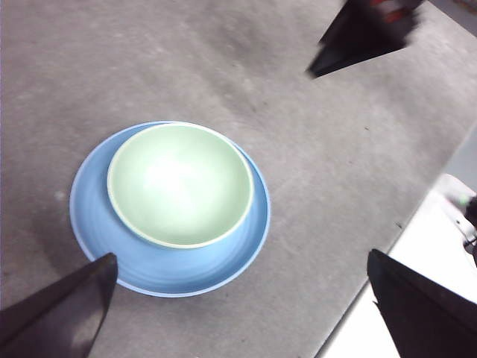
<question>What is the vertical displacement of the blue plate located at [154, 270] from the gripper axis in the gripper's frame?
A. up 12.5 cm
B. down 12.5 cm</question>
<answer>B.</answer>
<question>How far is the green bowl located at [181, 180] from the end effector fingertips?
A. 18.5 cm
B. 27.1 cm
C. 39.6 cm</question>
<answer>B.</answer>
<question>Which side of the fingers is the blue plate located at [154, 270] on, and how far over?
A. right 8.7 cm
B. left 8.7 cm</question>
<answer>B.</answer>
